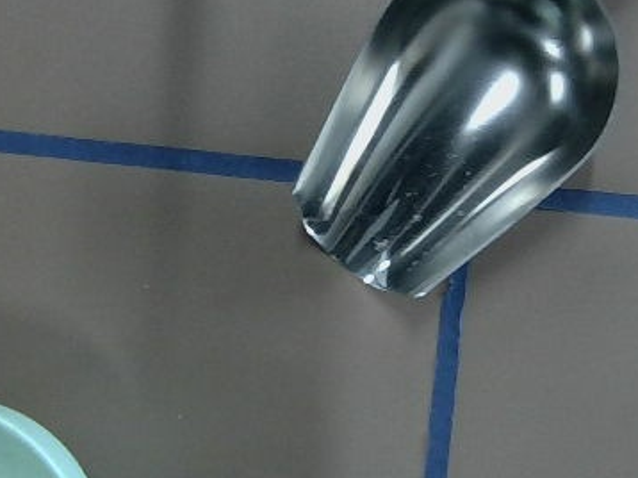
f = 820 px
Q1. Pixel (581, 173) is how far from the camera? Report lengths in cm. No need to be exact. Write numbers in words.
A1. thirty-four centimetres

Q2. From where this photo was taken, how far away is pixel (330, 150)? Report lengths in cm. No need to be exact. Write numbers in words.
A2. thirty-five centimetres

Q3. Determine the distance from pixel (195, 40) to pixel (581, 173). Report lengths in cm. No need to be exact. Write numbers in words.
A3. eighteen centimetres

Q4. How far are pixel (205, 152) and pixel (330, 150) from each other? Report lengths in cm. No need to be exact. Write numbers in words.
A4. six centimetres

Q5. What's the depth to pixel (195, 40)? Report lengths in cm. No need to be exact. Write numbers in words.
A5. thirty-six centimetres

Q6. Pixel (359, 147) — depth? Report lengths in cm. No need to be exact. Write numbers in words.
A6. thirty-four centimetres

